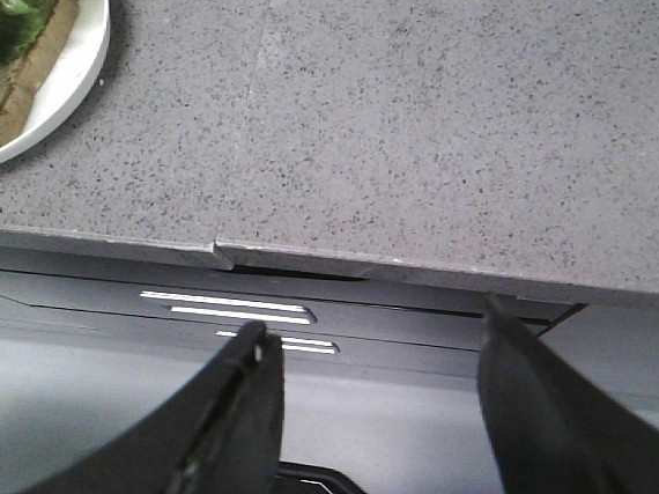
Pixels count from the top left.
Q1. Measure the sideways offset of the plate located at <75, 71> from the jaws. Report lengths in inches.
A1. Approximately 6.9 in left.

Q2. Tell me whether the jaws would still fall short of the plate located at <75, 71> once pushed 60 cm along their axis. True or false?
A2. false

